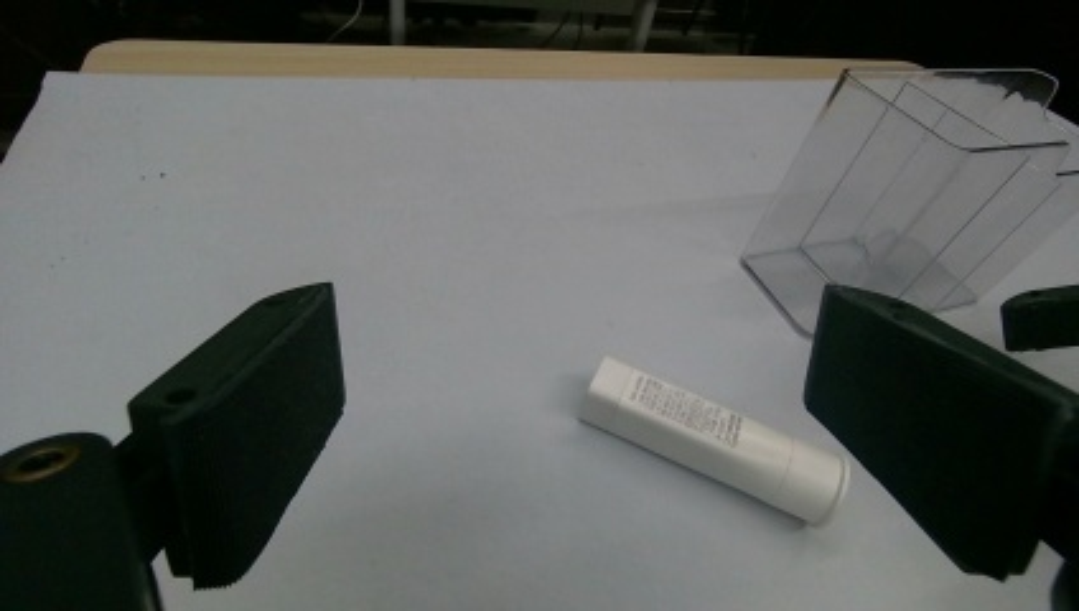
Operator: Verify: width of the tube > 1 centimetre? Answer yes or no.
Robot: Yes.
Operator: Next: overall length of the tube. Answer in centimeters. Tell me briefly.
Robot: It measures roughly 9.0 centimetres.
